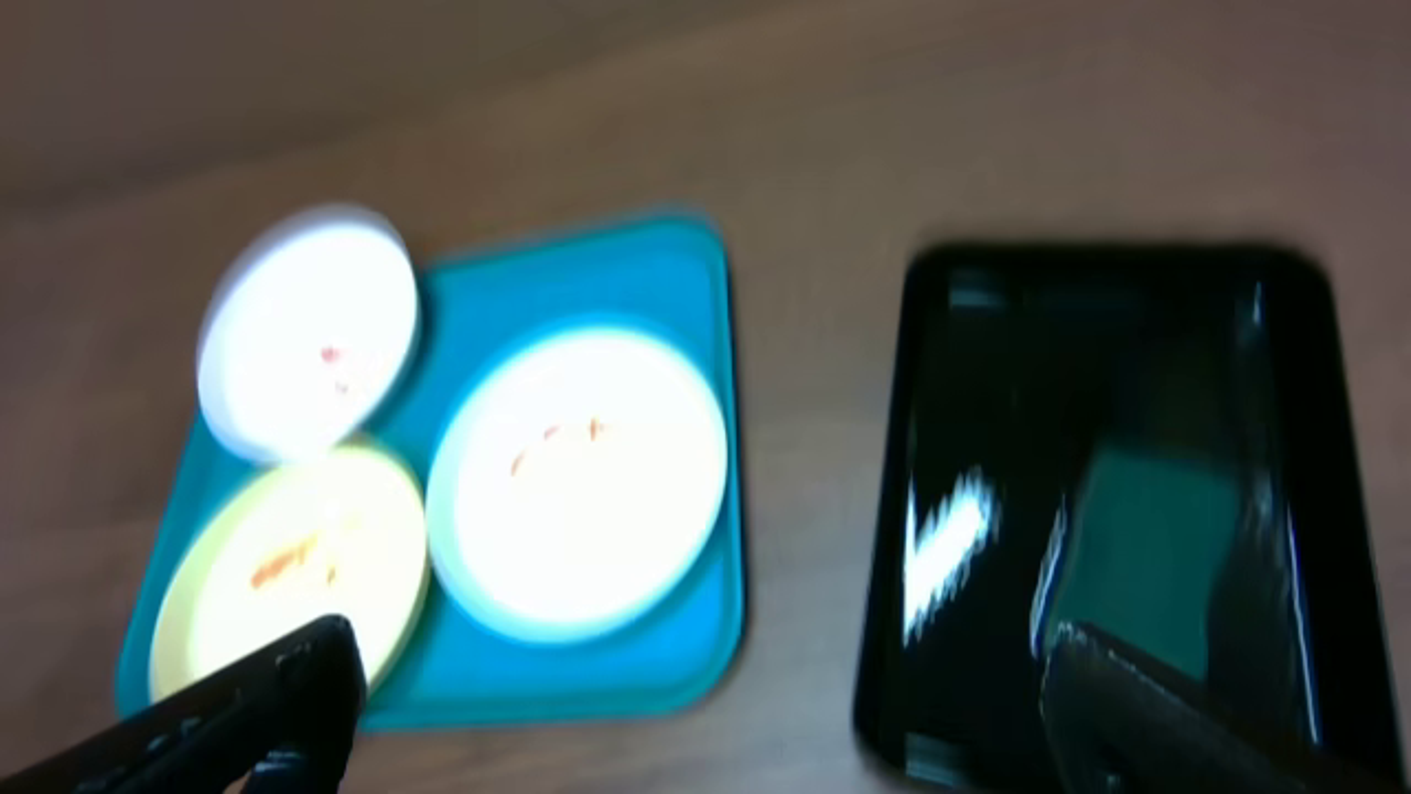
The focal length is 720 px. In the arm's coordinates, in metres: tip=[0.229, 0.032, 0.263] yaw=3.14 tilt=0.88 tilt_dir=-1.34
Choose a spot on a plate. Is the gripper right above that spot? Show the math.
Plate: at (580, 464)
Where the gripper would land: (859, 697)
Gap right in the image ≈ -0.155 m
Gap up in the image ≈ 0.130 m
Image right, in the arm's axes = (cos(yaw), sin(yaw)) = (cos(3.14), sin(3.14)) = (-1.000, 0.002)
Image up, in the arm's axes = (-sin(yaw), cos(yaw)) = (-0.002, -1.000)
Move = gap right × image right + gap up × image up = -0.155 × (-1.000, 0.002) + 0.130 × (-0.002, -1.000) = (0.155, -0.130) m
Goal = tip + move = (0.229, 0.032) + (0.155, -0.130) = (0.384, -0.098) m
Distance to move = √(0.155² + (-0.130)²) = 0.202 m
Lined up (within 0.02 m)? 0.202 ≥ 0.02, so no
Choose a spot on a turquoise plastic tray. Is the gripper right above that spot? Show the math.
Turquoise plastic tray: at (633, 272)
Where the gripper would land: (859, 697)
Gap right in the image ≈ -0.131 m
Gap up in the image ≈ 0.270 m
Image right, in the arm's axes = (cos(yaw), sin(yaw)) = (cos(3.14), sin(3.14)) = (-1.000, 0.002)
Image up, in the arm's axes = (-sin(yaw), cos(yaw)) = (-0.002, -1.000)
Move = gap right × image right + gap up × image up = -0.131 × (-1.000, 0.002) + 0.270 × (-0.002, -1.000) = (0.130, -0.270) m
Goal = tip + move = (0.229, 0.032) + (0.130, -0.270) = (0.359, -0.238) m
Distance to move = √(0.130² + (-0.270)²) = 0.300 m
Lined up (within 0.02 m)? 0.300 ≥ 0.02, so no
